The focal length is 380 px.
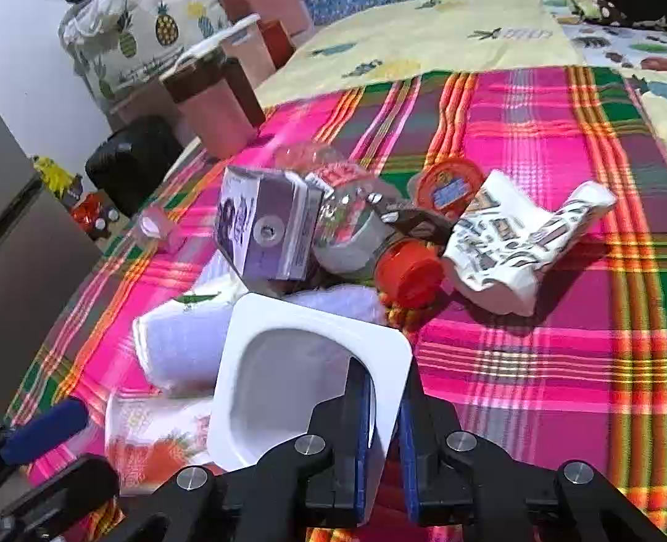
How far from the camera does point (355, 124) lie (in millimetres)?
380

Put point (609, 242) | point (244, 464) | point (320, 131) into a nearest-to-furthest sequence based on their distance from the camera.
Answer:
point (244, 464) < point (609, 242) < point (320, 131)

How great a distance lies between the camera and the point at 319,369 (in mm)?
131

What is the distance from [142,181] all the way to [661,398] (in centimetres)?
113.2

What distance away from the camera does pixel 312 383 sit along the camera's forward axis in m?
0.132

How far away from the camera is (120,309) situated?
1.062 feet

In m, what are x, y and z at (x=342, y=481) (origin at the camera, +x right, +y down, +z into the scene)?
(0.001, 0.044, 0.070)

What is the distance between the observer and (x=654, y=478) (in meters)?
0.092

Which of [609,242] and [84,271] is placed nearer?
[609,242]

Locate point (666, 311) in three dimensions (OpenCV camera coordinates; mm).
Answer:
(161, 19, 132)

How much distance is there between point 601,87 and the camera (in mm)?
270

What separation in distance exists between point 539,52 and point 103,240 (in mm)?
1225

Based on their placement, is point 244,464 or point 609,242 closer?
point 244,464

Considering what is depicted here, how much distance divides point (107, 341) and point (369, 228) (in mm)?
266

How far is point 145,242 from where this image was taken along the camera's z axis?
13.57 inches

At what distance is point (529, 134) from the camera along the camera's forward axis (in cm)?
26.2

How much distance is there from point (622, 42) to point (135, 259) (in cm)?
91.2

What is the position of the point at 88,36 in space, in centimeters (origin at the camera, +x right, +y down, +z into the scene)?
(-75.3, -68.9, 79.6)

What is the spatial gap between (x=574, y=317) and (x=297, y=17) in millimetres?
1590

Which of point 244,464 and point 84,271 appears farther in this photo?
point 84,271

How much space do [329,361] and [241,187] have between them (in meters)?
0.112

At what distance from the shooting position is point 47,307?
636mm

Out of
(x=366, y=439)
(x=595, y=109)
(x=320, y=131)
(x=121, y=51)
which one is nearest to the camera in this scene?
(x=366, y=439)
